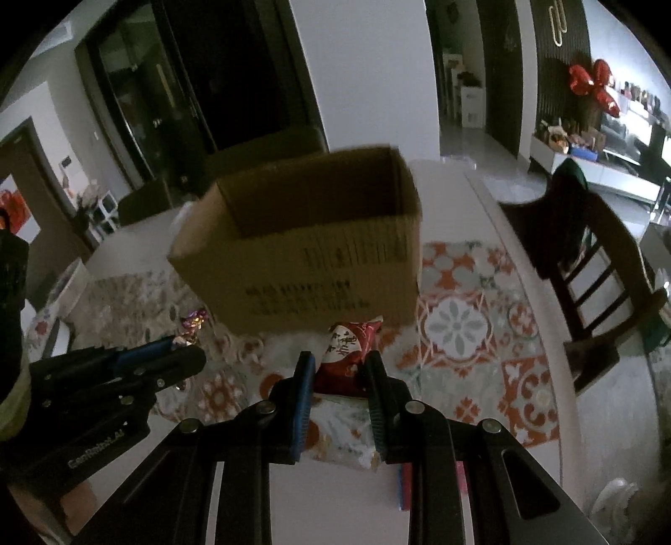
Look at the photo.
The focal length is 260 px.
### the spot at pixel (381, 259) vs the spot at pixel (213, 149), which is further away
spot at pixel (213, 149)

### the spot at pixel (409, 103) vs the spot at pixel (247, 301), which is further away
spot at pixel (409, 103)

### the spot at pixel (503, 318) vs the spot at pixel (471, 421), which is further away
spot at pixel (503, 318)

